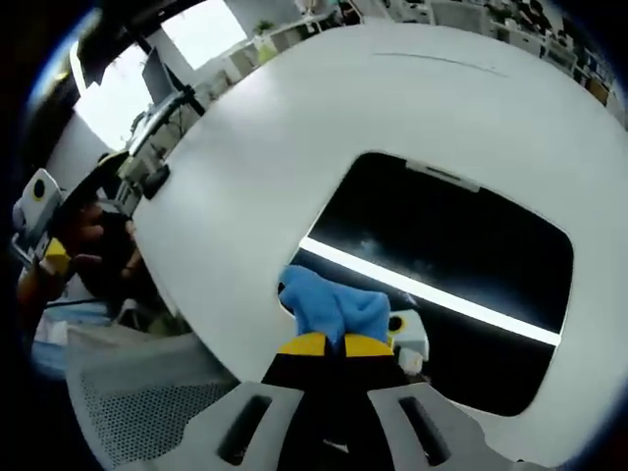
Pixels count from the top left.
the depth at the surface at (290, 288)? It's about 0.120 m away.
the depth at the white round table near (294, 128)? It's about 0.253 m away.
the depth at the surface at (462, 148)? It's about 0.161 m away.
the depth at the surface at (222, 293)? It's about 0.182 m away.
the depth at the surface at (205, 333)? It's about 0.171 m away.
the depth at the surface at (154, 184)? It's about 0.352 m away.
